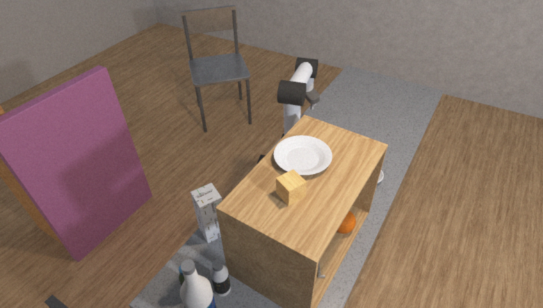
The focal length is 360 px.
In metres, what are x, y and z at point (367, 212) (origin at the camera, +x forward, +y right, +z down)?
(1.261, 0.340, 0.208)

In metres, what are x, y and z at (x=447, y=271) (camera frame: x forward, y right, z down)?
(2.002, 0.990, 0.662)

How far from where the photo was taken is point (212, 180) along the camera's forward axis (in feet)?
8.329

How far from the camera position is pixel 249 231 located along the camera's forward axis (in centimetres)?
86.2

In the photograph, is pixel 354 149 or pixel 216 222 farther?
pixel 216 222

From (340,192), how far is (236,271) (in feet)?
1.315

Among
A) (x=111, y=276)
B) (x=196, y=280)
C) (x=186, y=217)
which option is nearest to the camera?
(x=196, y=280)

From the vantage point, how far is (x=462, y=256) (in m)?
2.069

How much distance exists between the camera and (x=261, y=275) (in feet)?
3.198

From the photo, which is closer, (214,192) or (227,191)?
(214,192)

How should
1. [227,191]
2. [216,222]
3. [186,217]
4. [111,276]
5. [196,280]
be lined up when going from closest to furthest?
1. [196,280]
2. [216,222]
3. [111,276]
4. [186,217]
5. [227,191]

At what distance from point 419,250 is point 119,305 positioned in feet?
5.615

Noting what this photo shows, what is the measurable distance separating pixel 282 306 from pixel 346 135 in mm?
536

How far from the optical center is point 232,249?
0.978 metres

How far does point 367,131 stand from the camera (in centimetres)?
161.3

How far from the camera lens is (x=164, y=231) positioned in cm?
222.0

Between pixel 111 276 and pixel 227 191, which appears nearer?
pixel 111 276

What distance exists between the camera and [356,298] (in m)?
1.896

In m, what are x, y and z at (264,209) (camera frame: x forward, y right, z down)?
(0.883, -0.018, 0.138)

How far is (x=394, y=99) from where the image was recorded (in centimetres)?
180.0

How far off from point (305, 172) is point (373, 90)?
1084 mm

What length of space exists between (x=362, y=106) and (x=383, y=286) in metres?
0.987

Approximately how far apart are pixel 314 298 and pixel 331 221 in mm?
315
